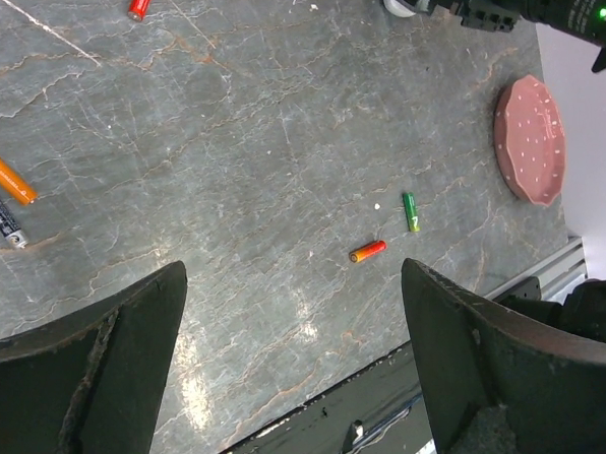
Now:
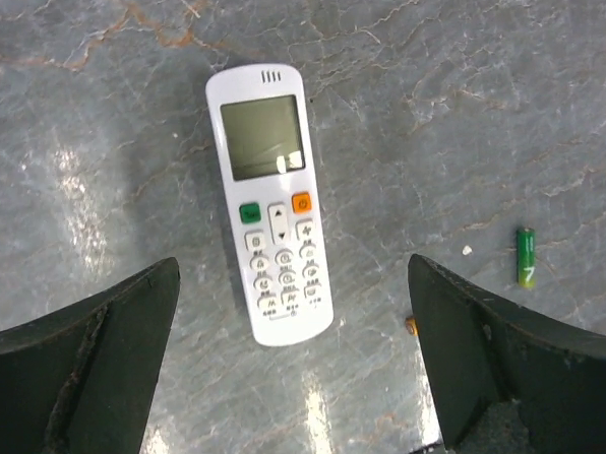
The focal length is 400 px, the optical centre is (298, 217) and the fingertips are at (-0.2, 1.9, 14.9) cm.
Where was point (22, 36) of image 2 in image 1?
[115, 46]
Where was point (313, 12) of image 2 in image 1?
[275, 53]
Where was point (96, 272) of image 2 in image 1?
[152, 205]
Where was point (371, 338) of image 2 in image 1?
[330, 267]
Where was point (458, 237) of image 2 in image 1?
[370, 196]
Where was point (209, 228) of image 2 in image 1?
[225, 178]
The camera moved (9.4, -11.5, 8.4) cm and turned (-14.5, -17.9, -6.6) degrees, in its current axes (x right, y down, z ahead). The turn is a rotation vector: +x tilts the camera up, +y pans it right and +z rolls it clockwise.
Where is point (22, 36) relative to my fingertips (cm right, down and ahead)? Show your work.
Match in image 1: (115, 46)
Lens distortion: small
Without the rotation = (115, 46) rotated by (14.5, 17.9, 6.6) degrees = (262, -84)
Parallax in x = 262 - 22 = 240 px
Pixels from centre = 262 - 298 = -36 px
Depth = (focal length * move right - pixels from centre * move ahead) / parallax = (400 * 9.4 - (-36) * 8.4) / 240 = (3760 - (-302.4)) / 240 = 4062.4 / 240 = 16.9 cm
Right of the camera ~ -11.8 cm
Down from the camera ~ -7.8 cm
From the fingertips = (right, down, depth) - fingertips = (-11.8, -7.8, 16.9) - (-0.2, 1.9, 14.9) = (-11.6, -9.7, 2.0) cm
Between the fingers? no
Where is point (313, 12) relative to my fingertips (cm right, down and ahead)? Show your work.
Match in image 1: (275, 53)
Lens distortion: small
Without the rotation = (275, 53) rotated by (14.5, 17.9, 6.6) degrees = (440, -88)
Parallax in x = 440 - 313 = 127 px
Pixels from centre = 440 - 298 = 142 px
Depth = (focal length * move right - pixels from centre * move ahead) / parallax = (400 * 9.4 - 142 * 8.4) / 127 = (3760 - 1192.8) / 127 = 2567.2 / 127 = 20.2 cm
Right of the camera = (x - centre x) * depth / focal length = (313 - 298) * 20.2 / 400 = 0.8 cm
Down from the camera = (y - centre y) * depth / focal length = (12 - 217) * 20.2 / 400 = -10.4 cm
From the fingertips = (right, down, depth) - fingertips = (0.8, -10.4, 20.2) - (-0.2, 1.9, 14.9) = (1.0, -12.3, 5.3) cm
Between the fingers? no
